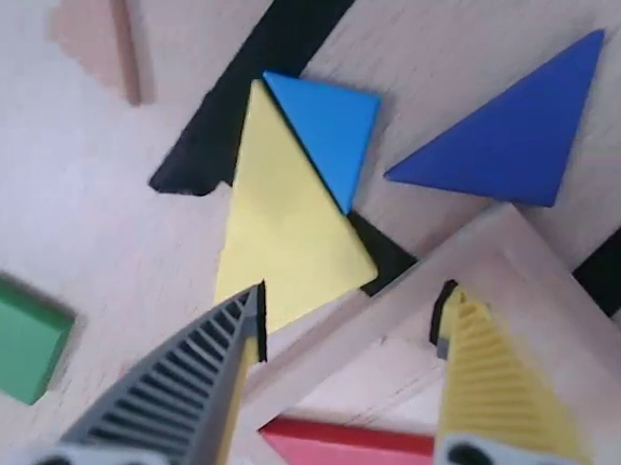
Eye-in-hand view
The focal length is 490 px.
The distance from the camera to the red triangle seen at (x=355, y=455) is 16.5 cm.
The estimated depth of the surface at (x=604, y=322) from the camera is 14.7 cm.
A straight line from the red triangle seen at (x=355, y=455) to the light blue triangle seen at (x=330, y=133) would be 10.5 cm long.
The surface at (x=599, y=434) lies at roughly 15.7 cm from the camera.
